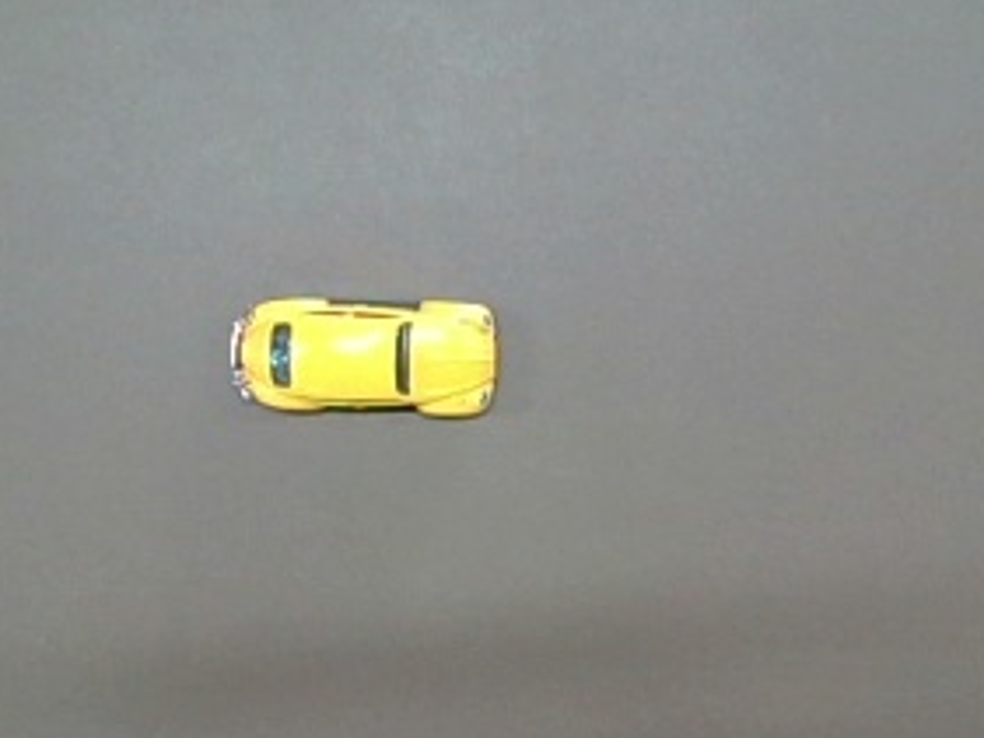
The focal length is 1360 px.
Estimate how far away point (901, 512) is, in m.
0.59
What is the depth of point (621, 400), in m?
0.58
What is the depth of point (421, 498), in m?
0.59
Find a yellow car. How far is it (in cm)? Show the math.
Pixel: (306, 355)
Edges: (232, 353), (494, 359)
Apparent size = √((494 − 232)² + (359 − 353)²) = 262 px
Physical size ≈ 10.9 cm
Distance from the camera = focal length × physical size ÷ apparent size = 1360 × 10.9 ÷ 262 = 56.6 cm
